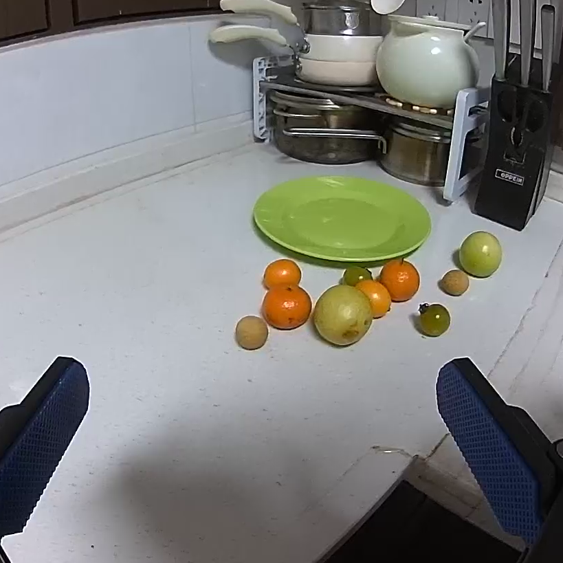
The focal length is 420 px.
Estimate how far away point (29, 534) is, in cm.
19.0
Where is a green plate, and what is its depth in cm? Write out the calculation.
Position in the image: (334, 218)
Opposite edges: (253, 210), (431, 227)
Apparent size = √((431 − 253)² + (227 − 210)²) = 179 px
Actual size ≈ 21.8 cm
Depth = focal length × actual size ÷ apparent size = 420 × 21.8 ÷ 179 = 51.2 cm
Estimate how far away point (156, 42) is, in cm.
60.1
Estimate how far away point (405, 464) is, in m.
0.244
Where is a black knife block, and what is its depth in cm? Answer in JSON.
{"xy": [513, 175], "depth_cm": 48.9}
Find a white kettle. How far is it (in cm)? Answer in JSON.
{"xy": [425, 60], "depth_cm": 49.9}
